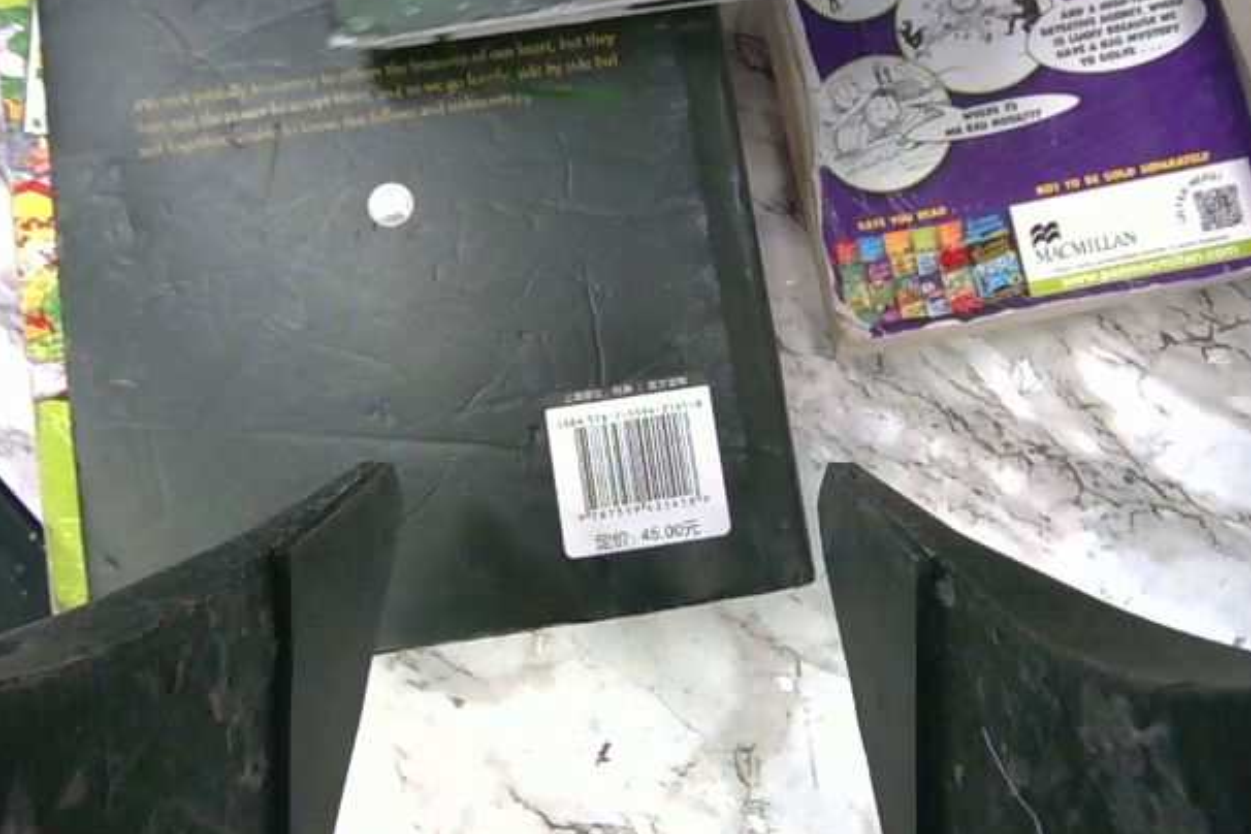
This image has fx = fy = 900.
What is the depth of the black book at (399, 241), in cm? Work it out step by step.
Physical size: about 15.0 cm
Opposite edges: (63, 273), (750, 209)
Apparent size = sqrt((750 - 63)^2 + (273 - 209)^2) = 690 px
Depth = focal length * physical size / apparent size = 900 * 15.0 / 690 = 19.6 cm
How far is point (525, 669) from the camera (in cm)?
30.4
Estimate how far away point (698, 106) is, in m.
0.194
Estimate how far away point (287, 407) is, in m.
0.189
